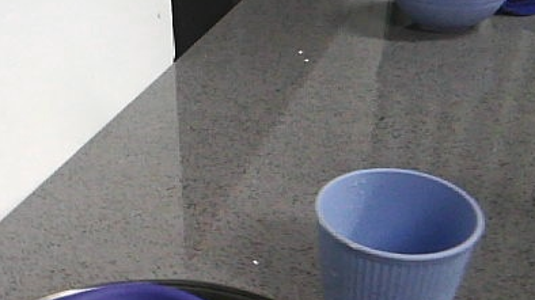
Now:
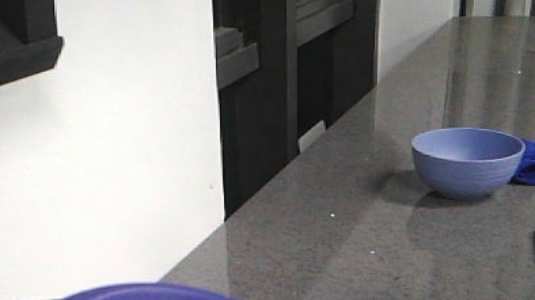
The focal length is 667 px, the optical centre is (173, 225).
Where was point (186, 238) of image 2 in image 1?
[131, 79]
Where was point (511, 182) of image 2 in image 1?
[498, 12]
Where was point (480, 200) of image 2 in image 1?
[464, 32]
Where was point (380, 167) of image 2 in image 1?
[350, 0]
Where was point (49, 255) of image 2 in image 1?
out of view
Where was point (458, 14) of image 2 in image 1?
out of view
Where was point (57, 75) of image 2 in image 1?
out of view
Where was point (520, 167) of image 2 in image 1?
out of view
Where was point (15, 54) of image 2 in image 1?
out of view
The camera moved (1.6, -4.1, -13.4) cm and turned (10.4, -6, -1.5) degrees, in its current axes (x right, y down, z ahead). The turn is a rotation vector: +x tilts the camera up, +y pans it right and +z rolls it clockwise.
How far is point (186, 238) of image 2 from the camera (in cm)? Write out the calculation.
Match in image 1: (131, 79)
Lens distortion: small
With the camera's turn undone = (131, 79) rotated by (-10.4, 6, 1.5) degrees = (203, 202)
Parallax in y = 202 - 238 = -36 px
Pixels from centre = 202 - 225 = -23 px
Depth = (focal length * move down - pixels from centre * move ahead) / parallax = (667 * (-4.1) - (-23) * (-13.4)) / (-36) = (-2734.7 - 308.2) / (-36) = -3042.9 / (-36) = 84.5 cm
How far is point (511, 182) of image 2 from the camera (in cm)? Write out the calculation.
Match in image 1: (498, 12)
Lens distortion: small
With the camera's turn undone = (498, 12) rotated by (-10.4, 6, 1.5) degrees = (578, 141)
Parallax in x = 578 - 511 = 67 px
Pixels from centre = 578 - 173 = 405 px
Depth = (focal length * move right - pixels from centre * move ahead) / parallax = (667 * 1.6 - 405 * (-13.4)) / 67 = (1067.2 - (-5427)) / 67 = 6494.2 / 67 = 96.9 cm
